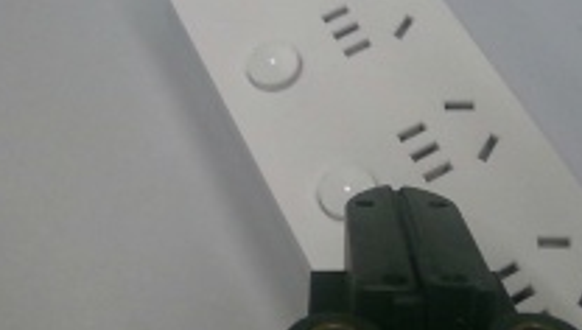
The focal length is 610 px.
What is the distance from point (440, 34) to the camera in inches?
6.35

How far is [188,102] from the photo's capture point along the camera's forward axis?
20.1 cm

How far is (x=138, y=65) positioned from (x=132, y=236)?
60 mm

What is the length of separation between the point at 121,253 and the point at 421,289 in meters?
0.126

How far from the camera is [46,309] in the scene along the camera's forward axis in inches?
7.00

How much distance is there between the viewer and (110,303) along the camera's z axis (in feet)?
0.578

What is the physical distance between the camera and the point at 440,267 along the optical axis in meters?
0.078

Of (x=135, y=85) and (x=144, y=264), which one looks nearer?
(x=144, y=264)

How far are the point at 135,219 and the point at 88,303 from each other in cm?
2.8

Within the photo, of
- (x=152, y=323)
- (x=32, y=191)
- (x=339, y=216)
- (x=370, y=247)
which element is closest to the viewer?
(x=370, y=247)

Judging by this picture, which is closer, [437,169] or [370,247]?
[370,247]

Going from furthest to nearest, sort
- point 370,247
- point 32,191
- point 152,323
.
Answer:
point 32,191, point 152,323, point 370,247

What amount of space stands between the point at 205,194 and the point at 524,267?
0.315 ft

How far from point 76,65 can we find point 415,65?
11.7 centimetres

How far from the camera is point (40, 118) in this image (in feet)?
0.671

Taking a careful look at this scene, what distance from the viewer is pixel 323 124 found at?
15.5cm

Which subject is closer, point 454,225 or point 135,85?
point 454,225

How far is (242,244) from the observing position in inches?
7.04

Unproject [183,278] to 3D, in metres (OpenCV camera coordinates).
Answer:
(-0.031, 0.033, 0.177)

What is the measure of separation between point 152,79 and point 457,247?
5.74 inches

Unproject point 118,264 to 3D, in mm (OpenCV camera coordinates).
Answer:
(-50, 29, 181)

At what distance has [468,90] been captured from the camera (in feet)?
0.504

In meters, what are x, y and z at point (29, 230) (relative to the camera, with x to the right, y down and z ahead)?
(-0.079, 0.020, 0.189)
